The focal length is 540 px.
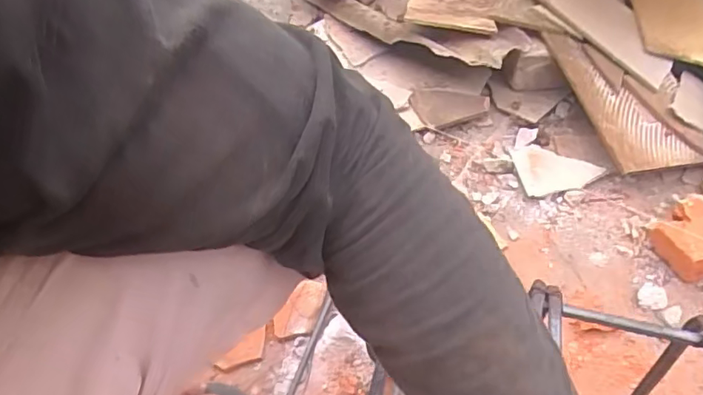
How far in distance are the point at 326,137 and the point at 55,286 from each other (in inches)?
5.15

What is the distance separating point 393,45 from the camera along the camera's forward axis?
36.05 inches

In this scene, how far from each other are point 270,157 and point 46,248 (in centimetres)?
9.2

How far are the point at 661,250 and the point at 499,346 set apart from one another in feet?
1.67

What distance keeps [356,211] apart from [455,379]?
86 millimetres

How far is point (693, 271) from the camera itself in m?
0.63

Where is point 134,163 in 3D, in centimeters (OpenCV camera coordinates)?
(-7.3, -1.2, 18.3)

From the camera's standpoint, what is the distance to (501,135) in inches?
33.36

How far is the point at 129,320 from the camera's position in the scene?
0.775 ft

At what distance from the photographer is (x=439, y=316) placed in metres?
0.24

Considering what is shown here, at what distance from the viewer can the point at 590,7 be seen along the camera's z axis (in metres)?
0.83

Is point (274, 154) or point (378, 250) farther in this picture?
point (378, 250)

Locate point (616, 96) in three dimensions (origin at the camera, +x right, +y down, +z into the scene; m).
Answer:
(0.376, -0.144, 0.773)

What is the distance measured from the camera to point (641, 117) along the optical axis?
0.75 m

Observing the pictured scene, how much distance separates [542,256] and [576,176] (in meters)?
0.14

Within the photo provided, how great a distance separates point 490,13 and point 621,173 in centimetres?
31.2

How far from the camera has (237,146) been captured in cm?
20.2

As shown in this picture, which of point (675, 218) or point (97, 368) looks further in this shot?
point (675, 218)

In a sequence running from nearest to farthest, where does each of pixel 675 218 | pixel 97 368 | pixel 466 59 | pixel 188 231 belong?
1. pixel 188 231
2. pixel 97 368
3. pixel 675 218
4. pixel 466 59

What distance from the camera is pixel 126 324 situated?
0.24 meters

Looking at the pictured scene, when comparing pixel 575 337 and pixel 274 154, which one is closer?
pixel 274 154

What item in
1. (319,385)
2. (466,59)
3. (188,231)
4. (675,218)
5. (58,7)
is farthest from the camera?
(466,59)

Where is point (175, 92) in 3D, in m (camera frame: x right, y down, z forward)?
(-0.061, -0.036, 0.188)
